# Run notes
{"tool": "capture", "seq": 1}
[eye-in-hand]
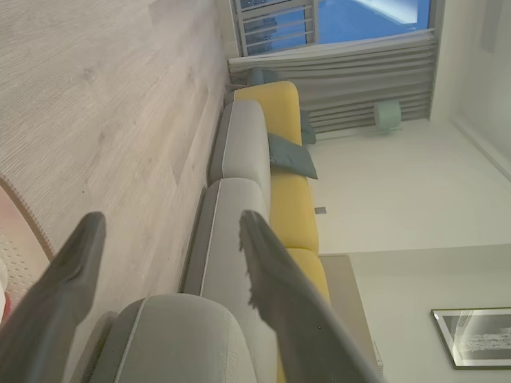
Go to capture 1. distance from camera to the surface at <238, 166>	2.16 meters
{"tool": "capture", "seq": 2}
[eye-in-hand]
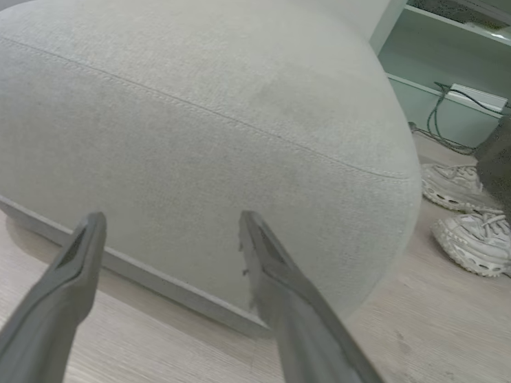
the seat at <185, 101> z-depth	0.33 meters
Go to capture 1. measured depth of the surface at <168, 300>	0.83 meters
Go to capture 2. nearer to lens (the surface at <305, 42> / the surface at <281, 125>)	the surface at <281, 125>
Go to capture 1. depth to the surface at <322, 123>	4.30 meters
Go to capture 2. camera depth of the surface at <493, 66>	1.55 meters
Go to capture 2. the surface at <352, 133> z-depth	0.36 meters
